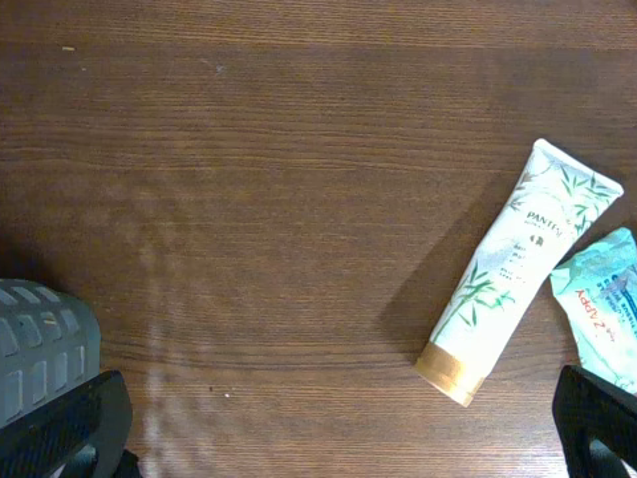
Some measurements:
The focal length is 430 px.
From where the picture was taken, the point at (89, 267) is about 36cm away.
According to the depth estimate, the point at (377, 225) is 35cm from the camera.
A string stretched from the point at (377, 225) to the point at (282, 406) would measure 17cm.
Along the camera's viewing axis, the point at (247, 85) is 36cm out.
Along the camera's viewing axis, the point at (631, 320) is 31cm out.
